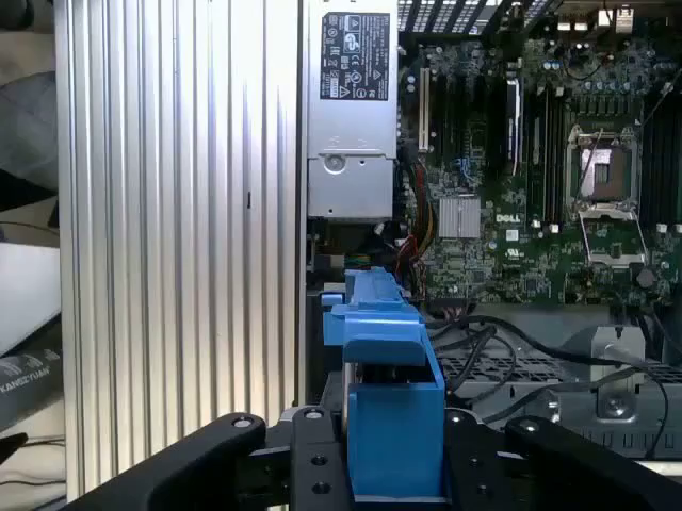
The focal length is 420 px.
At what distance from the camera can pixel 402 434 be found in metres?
0.10

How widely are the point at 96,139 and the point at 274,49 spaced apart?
225 mm

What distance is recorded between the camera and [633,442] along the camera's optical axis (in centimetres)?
38.2

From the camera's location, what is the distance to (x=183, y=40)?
470mm

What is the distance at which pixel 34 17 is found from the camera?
1.627 ft

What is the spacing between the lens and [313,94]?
307mm

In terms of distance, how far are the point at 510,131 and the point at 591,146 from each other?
131 millimetres

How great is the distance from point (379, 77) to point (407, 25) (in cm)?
15.6

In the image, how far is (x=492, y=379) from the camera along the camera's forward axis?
0.39 metres

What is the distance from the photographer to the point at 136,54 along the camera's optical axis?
469 millimetres

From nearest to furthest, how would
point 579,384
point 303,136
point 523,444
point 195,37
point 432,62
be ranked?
point 523,444 → point 303,136 → point 579,384 → point 432,62 → point 195,37

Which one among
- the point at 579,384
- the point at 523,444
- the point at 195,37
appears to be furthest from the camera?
the point at 195,37

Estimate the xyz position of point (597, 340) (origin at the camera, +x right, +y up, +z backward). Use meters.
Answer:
(0.234, -0.072, -0.380)

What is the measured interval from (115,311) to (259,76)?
1.032 feet

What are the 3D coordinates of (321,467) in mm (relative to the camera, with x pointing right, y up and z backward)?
(-4, -43, -87)

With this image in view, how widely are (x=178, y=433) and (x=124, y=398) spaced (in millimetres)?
75

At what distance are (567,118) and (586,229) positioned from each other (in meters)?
0.12

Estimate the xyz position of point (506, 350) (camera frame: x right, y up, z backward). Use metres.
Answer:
(0.186, -0.100, -0.470)

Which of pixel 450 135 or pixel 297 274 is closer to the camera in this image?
pixel 297 274

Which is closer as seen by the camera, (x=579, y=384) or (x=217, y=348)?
(x=579, y=384)

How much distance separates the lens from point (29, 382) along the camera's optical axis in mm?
473

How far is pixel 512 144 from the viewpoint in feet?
1.25

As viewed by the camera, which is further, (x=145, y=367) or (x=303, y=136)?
(x=145, y=367)
